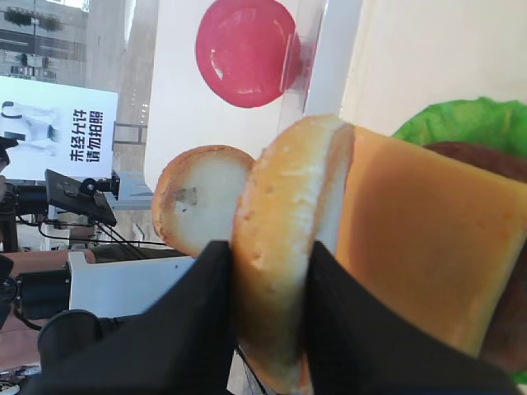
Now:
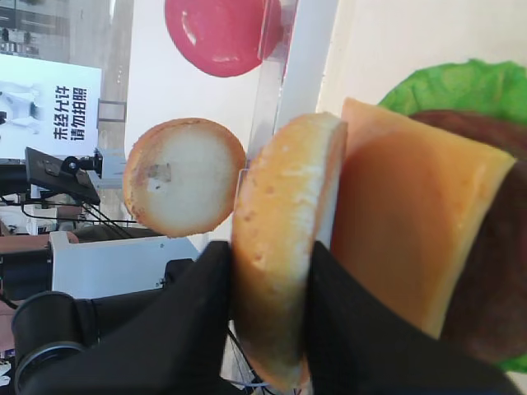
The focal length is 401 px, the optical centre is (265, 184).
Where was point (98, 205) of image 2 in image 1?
[114, 226]
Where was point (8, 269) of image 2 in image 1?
[27, 289]
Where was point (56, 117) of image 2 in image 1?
[73, 139]
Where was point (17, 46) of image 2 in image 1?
[35, 70]
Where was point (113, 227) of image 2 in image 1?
[128, 248]
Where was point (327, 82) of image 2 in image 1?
[345, 113]
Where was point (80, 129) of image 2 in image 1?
[95, 151]
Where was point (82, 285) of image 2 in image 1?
[100, 304]
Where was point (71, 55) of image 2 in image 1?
[87, 79]
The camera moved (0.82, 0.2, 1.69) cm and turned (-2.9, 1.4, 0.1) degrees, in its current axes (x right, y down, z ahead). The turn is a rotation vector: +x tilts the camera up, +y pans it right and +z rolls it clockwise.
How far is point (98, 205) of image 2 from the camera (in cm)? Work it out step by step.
In image 1: (114, 226)
Lens distortion: small
Corrected for the turn = (114, 226) rotated by (2.9, -1.4, -0.1) degrees = (103, 206)
Disparity in x = 103 - 98 = 5 px, too small to triangulate
Depth by eye ≈ 109.9 cm
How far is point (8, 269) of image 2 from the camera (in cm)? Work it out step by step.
In image 1: (27, 289)
Lens distortion: small
Corrected for the turn = (27, 289) rotated by (2.9, -1.4, -0.1) degrees = (17, 269)
Disparity in x = 17 - 8 = 9 px, too small to triangulate
Depth by eye ≈ 82.4 cm
